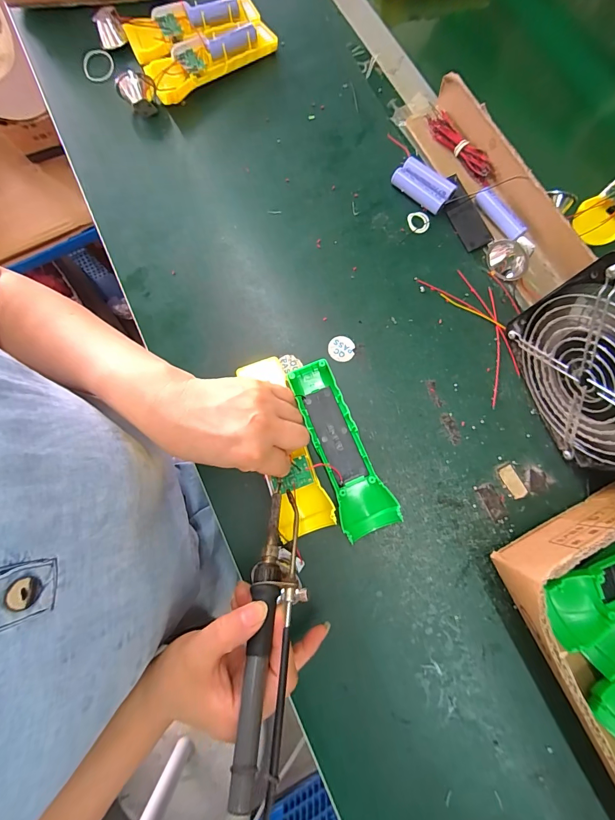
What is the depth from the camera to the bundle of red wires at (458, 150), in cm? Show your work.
Edge pixels: (429, 115), (492, 178)
True size parallel to the image plane ≈ 10.2 cm
Apparent size = √((492 − 429)² + (178 − 115)²) = 89 px
Focal length ≈ 350 px
Distance = focal length × true size / apparent size = 350 × 10.2 / 89 = 40.1 cm
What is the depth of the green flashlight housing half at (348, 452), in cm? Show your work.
Edge pixels: (303, 365), (375, 531)
True size parallel to the image plane ≈ 17.0 cm
Apparent size = √((375 − 303)² + (531 − 365)²) = 181 px
Distance = focal length × true size / apparent size = 350 × 17.0 / 181 = 32.9 cm
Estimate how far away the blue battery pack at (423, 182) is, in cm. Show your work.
Edge pixels: (398, 166), (446, 202)
True size parallel to the image plane ≈ 6.7 cm
Apparent size = √((446 − 398)² + (202 − 166)²) = 60 px
Distance = focal length × true size / apparent size = 350 × 6.7 / 60 = 39.1 cm
